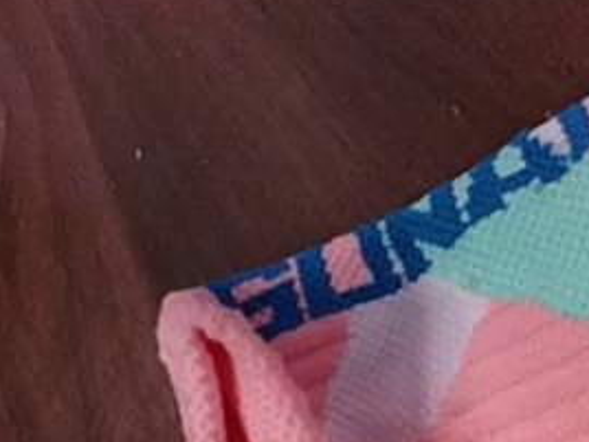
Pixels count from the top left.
How far away does pixel (x=247, y=185) sit from the point where this was shot?
1) 14.3 centimeters
2) 53.2 centimeters
3) 34.3 centimeters
4) 22.1 centimeters
=> 1
what is distance of pixel (x=69, y=84) to the camera
1) 34.0 centimeters
2) 56.8 centimeters
3) 12.2 centimeters
4) 20.4 centimeters
=> 4
camera to pixel (x=148, y=3) distance pls
1) 19.1 centimeters
2) 12.8 centimeters
=> 1
What is the depth value of pixel (x=286, y=130)?
1) 14.1 centimeters
2) 9.1 centimeters
=> 1
Depth to pixel (x=403, y=49), please.
1) 18.3 centimeters
2) 13.0 centimeters
3) 9.2 centimeters
=> 2
Is pixel (x=194, y=425) at a shallower depth than pixel (x=18, y=302)?
1) Yes
2) No
=> 1
Between pixel (x=18, y=302) and pixel (x=403, y=49), how far is it?
1) 11.6 centimeters
2) 6.6 centimeters
=> 1
